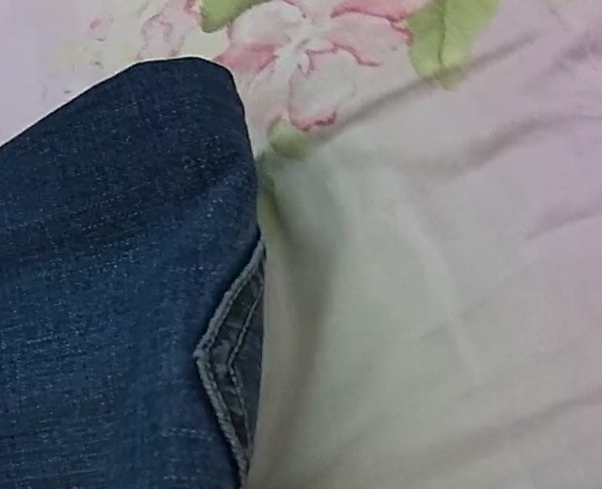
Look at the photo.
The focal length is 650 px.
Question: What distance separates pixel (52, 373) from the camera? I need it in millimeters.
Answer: 166

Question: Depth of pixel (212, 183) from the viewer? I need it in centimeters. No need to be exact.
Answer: 17

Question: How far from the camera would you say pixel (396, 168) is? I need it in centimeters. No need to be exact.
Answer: 19

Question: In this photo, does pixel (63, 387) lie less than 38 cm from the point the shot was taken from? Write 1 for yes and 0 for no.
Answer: 1

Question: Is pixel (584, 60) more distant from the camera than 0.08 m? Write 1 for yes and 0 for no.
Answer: 1

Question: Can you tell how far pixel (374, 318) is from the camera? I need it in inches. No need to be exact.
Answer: 7

